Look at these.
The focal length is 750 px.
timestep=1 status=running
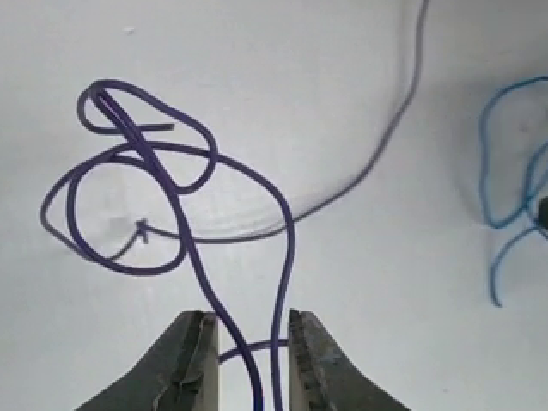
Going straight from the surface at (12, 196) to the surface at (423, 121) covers 17.5 cm.
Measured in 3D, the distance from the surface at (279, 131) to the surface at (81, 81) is 8.1 cm.
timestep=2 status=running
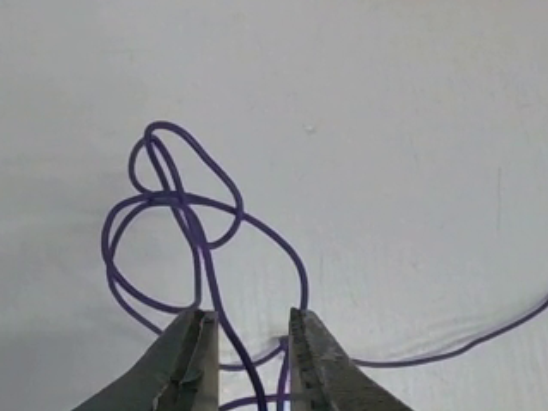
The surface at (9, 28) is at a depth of 25.2 cm.
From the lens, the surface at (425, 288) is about 27.0 cm away.
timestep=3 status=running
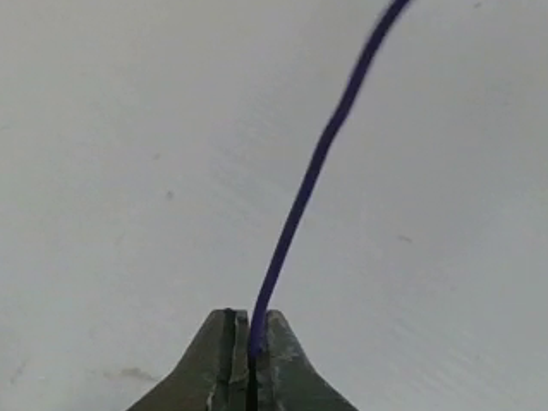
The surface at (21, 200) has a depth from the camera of 26.1 cm.
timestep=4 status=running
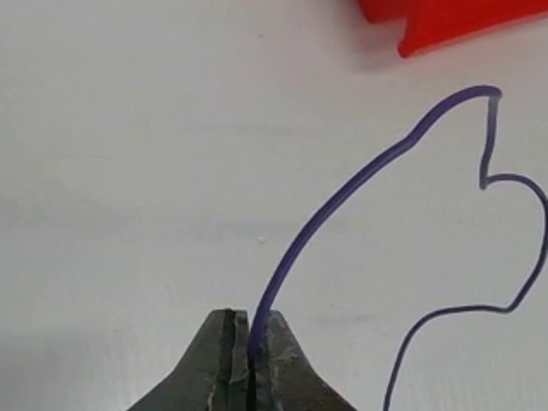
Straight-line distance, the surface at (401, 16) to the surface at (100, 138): 12.8 cm.
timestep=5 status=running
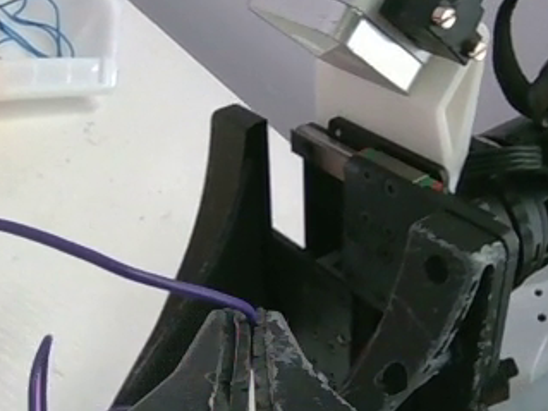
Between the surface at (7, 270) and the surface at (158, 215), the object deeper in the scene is the surface at (158, 215).
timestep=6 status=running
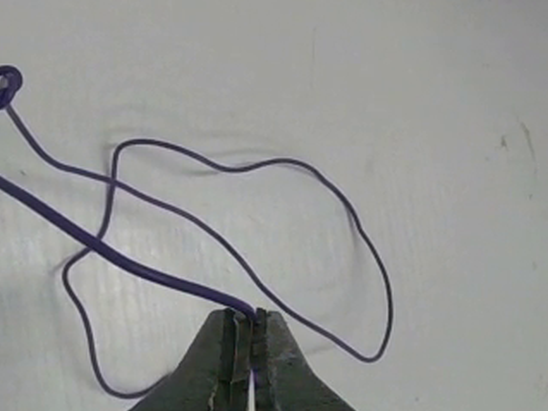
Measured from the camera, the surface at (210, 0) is 28.4 cm away.
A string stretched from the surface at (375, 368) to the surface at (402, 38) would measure 14.1 cm.
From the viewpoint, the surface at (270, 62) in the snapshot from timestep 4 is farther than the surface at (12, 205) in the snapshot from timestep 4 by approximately 5.3 cm.
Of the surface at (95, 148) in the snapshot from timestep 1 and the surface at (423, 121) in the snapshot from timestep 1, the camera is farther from the surface at (423, 121) in the snapshot from timestep 1.
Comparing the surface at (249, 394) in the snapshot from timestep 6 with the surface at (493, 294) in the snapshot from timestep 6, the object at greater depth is the surface at (493, 294) in the snapshot from timestep 6.
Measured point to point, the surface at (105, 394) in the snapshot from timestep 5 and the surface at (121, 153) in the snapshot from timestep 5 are 20.9 cm apart.
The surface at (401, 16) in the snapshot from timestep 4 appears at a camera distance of 29.9 cm.
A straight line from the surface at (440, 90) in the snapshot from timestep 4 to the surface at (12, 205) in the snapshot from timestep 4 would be 18.5 cm long.
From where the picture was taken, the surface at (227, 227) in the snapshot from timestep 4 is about 27.0 cm away.
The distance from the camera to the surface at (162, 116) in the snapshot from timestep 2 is 25.9 cm.
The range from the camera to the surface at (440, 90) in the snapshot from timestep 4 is 32.6 cm.
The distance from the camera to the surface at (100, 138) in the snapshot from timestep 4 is 26.1 cm.
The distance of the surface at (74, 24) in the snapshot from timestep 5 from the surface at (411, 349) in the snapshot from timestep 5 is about 47.3 cm.
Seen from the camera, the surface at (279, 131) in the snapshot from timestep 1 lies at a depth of 30.8 cm.
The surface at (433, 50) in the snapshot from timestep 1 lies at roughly 33.2 cm from the camera.
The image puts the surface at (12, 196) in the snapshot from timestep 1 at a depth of 27.3 cm.
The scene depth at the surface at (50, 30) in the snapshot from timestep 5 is 60.2 cm.
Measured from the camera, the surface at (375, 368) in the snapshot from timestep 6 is 30.7 cm away.
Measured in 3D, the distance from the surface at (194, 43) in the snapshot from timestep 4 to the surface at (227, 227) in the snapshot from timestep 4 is 7.2 cm.
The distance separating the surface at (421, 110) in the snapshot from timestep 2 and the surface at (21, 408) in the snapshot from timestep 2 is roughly 17.6 cm.
